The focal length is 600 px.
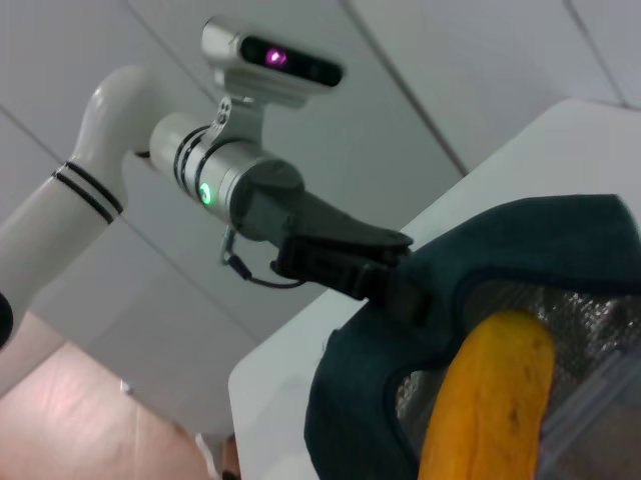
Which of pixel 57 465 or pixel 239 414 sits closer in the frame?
pixel 239 414

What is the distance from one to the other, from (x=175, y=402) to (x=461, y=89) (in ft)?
3.86

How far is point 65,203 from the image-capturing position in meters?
0.50

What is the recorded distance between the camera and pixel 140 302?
152.2 centimetres

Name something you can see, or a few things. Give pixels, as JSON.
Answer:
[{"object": "lunch box", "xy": [590, 409]}]

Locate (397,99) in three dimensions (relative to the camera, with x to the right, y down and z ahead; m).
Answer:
(0.154, -0.318, 1.353)

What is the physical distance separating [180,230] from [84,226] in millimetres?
935

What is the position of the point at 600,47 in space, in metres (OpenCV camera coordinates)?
(0.269, -0.193, 0.605)

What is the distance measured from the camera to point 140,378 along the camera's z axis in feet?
5.41

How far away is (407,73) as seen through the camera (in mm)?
1209

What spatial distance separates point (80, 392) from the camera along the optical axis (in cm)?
306.9

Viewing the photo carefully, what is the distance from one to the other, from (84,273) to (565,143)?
1.16 metres

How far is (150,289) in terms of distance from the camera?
150.5cm

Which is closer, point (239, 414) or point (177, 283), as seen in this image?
point (239, 414)

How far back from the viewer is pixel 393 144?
140.5 centimetres

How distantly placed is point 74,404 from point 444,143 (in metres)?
2.43

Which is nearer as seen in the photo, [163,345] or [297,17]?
[297,17]

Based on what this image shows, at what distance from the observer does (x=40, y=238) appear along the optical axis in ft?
1.61
